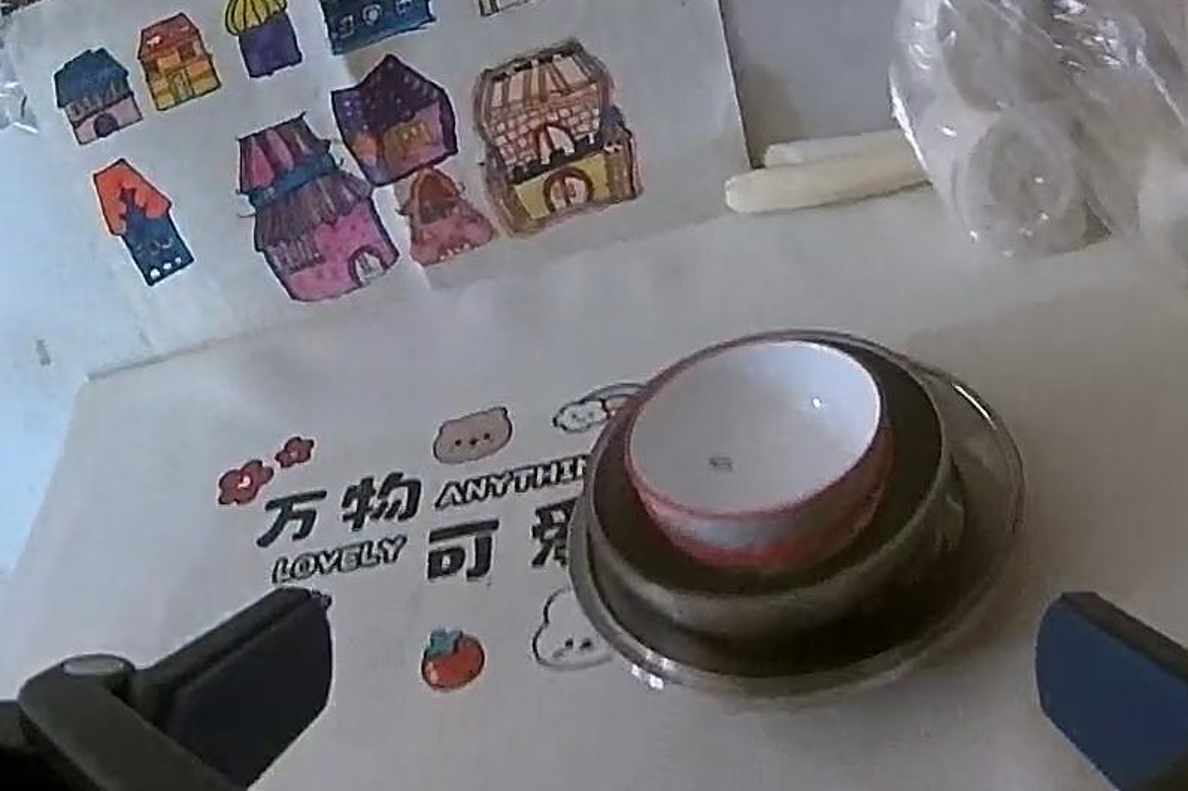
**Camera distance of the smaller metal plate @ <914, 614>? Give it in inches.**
13.5 inches.

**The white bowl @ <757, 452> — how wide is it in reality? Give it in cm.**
9.0 centimetres.

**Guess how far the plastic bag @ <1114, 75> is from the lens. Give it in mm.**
438 millimetres.

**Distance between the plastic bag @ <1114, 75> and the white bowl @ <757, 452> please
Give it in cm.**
23.0 centimetres.

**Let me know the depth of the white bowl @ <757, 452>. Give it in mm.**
369 millimetres.

